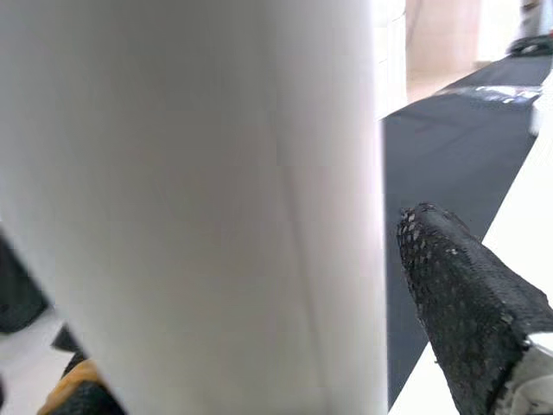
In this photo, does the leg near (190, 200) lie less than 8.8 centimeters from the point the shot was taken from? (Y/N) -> Y
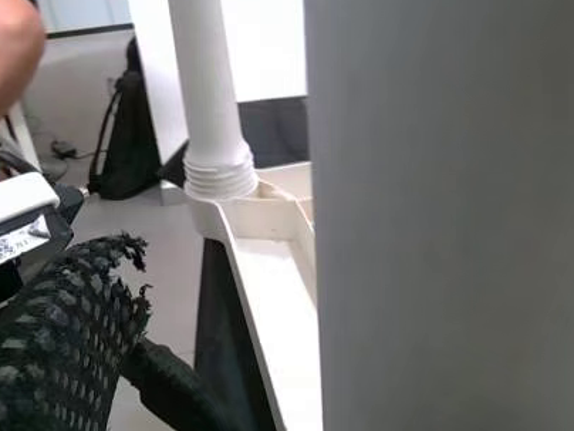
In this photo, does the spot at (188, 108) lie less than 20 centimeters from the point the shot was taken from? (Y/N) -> N
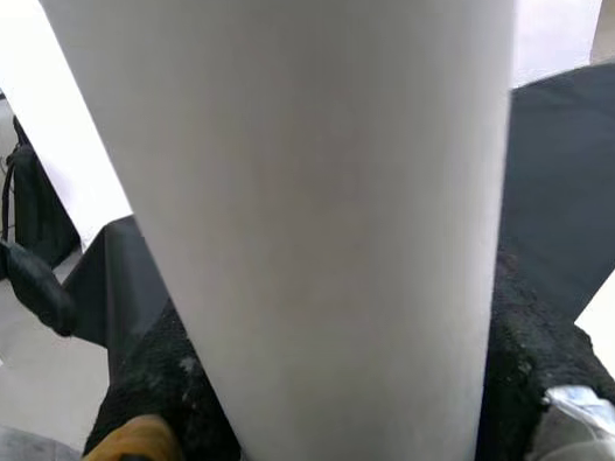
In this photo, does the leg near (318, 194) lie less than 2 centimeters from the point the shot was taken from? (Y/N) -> N
